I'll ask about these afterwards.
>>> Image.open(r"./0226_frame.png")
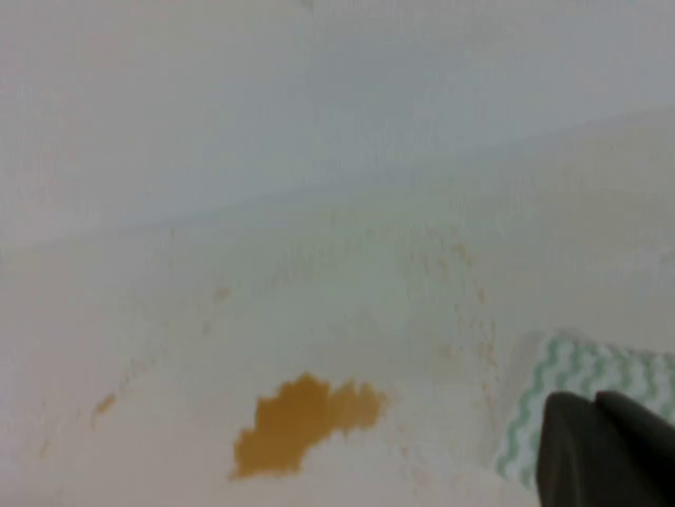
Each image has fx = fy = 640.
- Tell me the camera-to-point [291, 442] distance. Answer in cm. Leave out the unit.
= 45
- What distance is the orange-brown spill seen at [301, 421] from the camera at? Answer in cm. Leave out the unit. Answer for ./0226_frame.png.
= 46
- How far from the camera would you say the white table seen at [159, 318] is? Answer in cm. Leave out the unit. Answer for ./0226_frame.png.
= 59
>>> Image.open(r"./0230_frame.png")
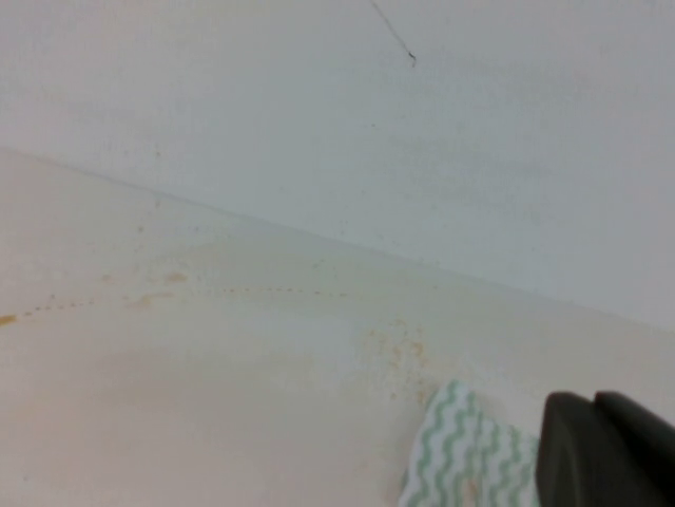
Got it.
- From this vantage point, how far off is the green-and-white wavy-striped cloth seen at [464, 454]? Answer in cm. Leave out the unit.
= 39
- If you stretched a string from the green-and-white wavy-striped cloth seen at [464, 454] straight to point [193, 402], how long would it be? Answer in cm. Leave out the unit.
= 19
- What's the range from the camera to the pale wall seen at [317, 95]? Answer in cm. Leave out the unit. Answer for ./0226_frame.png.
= 55
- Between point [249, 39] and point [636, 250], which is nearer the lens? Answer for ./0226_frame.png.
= point [636, 250]
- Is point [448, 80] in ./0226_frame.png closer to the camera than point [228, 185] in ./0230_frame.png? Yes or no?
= Yes.
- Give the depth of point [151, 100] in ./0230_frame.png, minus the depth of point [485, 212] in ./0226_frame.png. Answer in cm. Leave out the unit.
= 10
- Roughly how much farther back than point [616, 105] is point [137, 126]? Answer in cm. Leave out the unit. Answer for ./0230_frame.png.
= 16
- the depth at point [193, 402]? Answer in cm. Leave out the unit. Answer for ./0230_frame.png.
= 44
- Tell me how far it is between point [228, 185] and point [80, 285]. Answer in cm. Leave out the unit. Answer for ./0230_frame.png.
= 18
